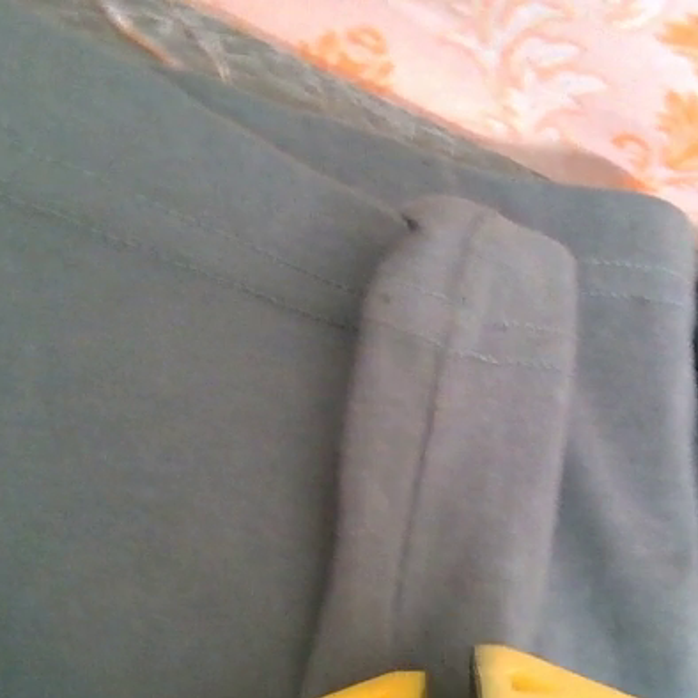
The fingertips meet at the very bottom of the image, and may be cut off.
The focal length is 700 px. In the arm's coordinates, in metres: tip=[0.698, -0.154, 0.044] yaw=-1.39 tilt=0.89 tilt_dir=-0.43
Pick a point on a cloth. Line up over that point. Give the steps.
Cloth: at (275, 406)
Going straight down, the gripper lands at: (434, 682)
Gap right in the picture ≈ -0.019 m
Gap up in the picture ≈ 0.039 m
Picture right, in the arm's axes = (cos(yaw), sin(yaw)) = (cos(-1.39), sin(-1.39)) = (0.180, -0.984)
Picture up, in the arm's axes = (-sin(yaw), cos(yaw)) = (0.984, 0.180)
Move = gap right × picture right + gap up × picture up = -0.019 × (0.180, -0.984) + 0.039 × (0.984, 0.180) = (0.035, 0.026) m
New position = tip + move = (0.698, -0.154) + (0.035, 0.026) = (0.733, -0.128) m
Length of the move = √(0.035² + 0.026²) = 0.044 m
Lined up before the move (within 0.02 m)? 0.044 ≥ 0.02, so no
